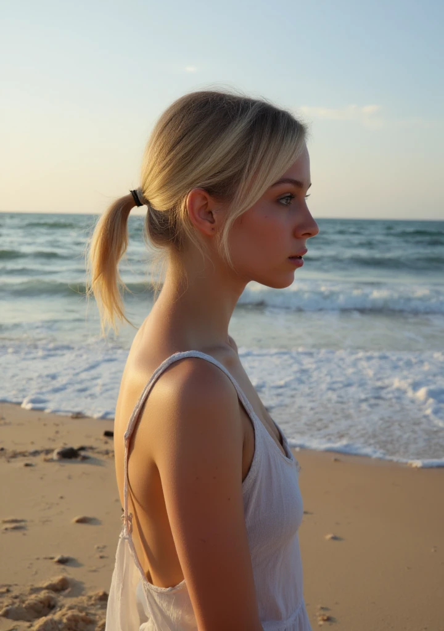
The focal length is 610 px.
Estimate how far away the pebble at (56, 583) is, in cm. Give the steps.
Edge pixels: (43, 589), (69, 580)
Actual span ≈ 15.8 cm
Span in the image = √((69 − 43)² + (589 − 580)²) = 28 px
Distance from the camera = focal length × actual span / span in the image = 610 × 15.8 / 28 = 344.2 cm
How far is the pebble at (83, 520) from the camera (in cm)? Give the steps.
Edge pixels: (73, 520), (94, 519)
Actual span ≈ 15.0 cm
Span in the image = √((94 − 73)² + (520 − 519)²) = 21 px
Distance from the camera = focal length × actual span / span in the image = 610 × 15.0 / 21 = 435.7 cm
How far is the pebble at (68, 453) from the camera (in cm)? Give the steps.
Edge pixels: (53, 454), (79, 453)
Actual span ≈ 23.2 cm
Span in the image = √((79 − 53)² + (454 − 453)²) = 26 px
Distance from the camera = focal length × actual span / span in the image = 610 × 23.2 / 26 = 544.3 cm
